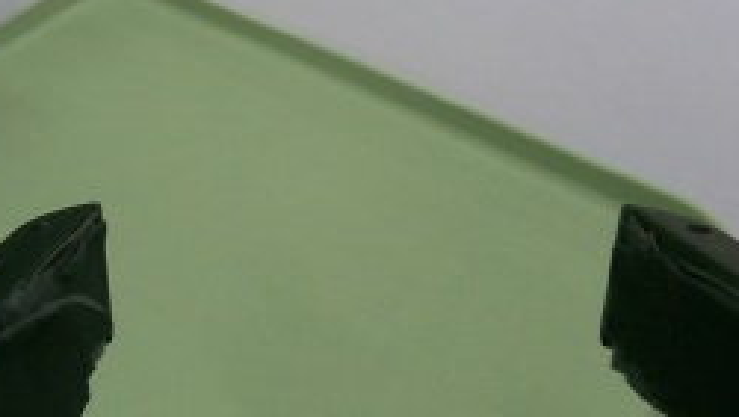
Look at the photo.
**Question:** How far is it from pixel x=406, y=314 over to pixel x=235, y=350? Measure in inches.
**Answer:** 2.4 inches

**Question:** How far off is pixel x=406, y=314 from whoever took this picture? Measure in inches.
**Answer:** 8.8 inches

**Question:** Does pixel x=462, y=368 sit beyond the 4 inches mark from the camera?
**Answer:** yes

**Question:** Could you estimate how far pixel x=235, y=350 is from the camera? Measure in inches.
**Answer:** 8.6 inches

